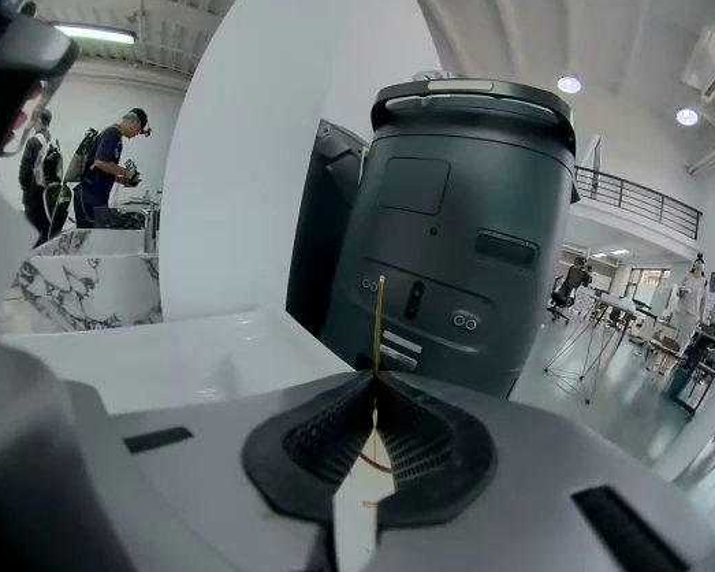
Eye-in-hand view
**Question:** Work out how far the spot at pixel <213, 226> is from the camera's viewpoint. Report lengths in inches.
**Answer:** 11.6 in

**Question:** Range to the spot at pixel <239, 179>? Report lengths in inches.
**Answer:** 11.6 in

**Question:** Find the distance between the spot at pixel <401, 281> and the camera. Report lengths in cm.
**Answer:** 45.7 cm

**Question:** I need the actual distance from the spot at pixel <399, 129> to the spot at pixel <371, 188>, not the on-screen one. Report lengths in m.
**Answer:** 0.164 m

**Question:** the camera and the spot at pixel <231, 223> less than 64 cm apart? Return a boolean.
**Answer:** true

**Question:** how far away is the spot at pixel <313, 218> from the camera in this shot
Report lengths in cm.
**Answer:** 73.2 cm

